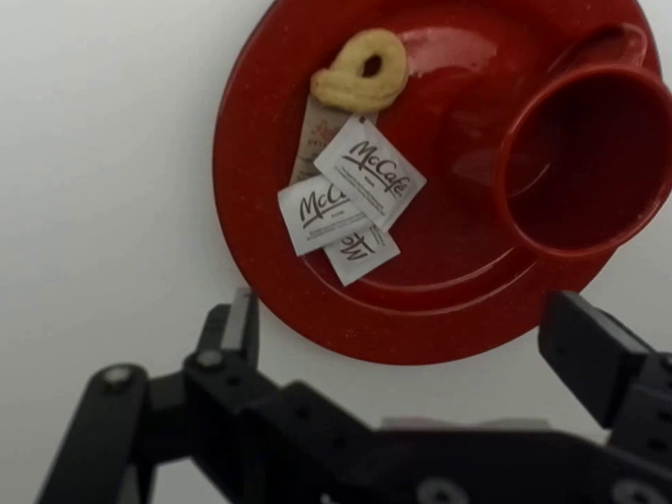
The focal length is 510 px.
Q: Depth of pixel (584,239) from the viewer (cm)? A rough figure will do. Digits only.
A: 27
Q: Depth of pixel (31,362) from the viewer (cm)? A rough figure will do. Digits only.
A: 32
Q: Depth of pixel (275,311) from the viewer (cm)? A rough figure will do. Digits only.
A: 32
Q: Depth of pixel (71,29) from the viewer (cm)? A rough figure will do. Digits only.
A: 26
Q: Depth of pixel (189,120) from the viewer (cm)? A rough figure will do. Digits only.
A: 28
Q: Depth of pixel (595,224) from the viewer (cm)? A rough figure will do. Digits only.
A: 28
